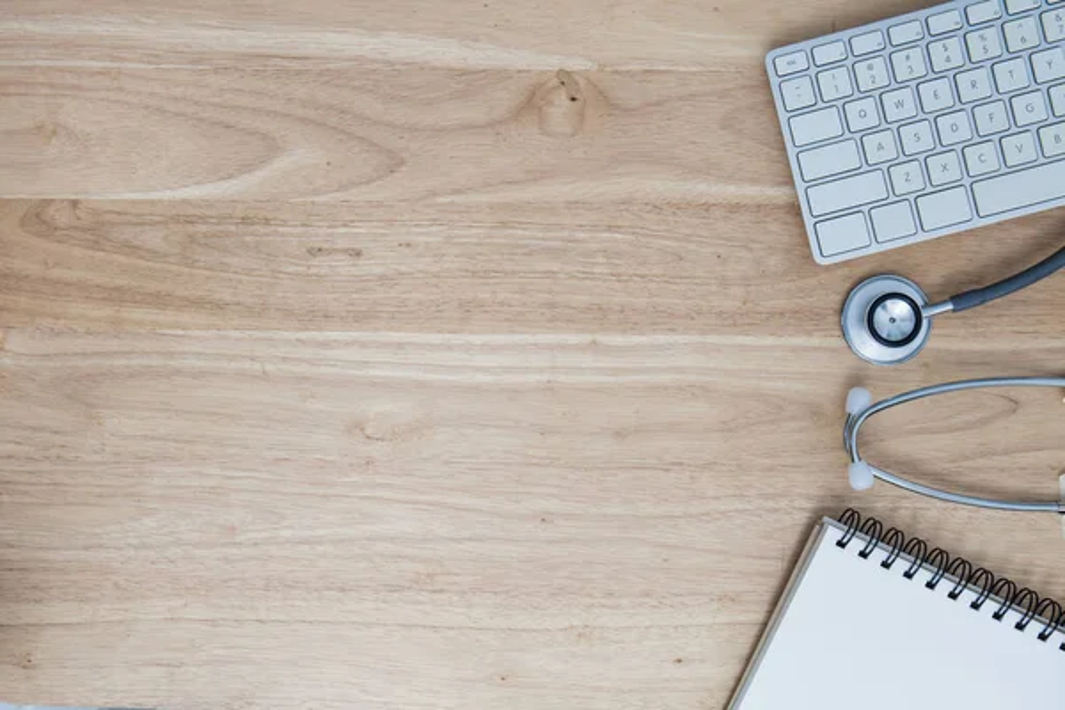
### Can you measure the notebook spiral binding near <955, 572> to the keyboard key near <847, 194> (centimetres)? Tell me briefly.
About 20.5 centimeters.

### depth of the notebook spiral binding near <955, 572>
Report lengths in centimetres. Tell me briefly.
Somewhere near 75.6 centimeters.

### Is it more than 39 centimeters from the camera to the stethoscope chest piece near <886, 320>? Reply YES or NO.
YES.

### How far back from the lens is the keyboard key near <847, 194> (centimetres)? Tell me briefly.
Maybe 73.4 centimeters.

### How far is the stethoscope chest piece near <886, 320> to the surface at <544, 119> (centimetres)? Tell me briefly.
It's about 20.4 centimeters.

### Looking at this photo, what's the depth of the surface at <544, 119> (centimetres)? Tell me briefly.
Estimated at 75.2 centimeters.

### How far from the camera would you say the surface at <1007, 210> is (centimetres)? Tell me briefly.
Close to 73.2 centimeters.

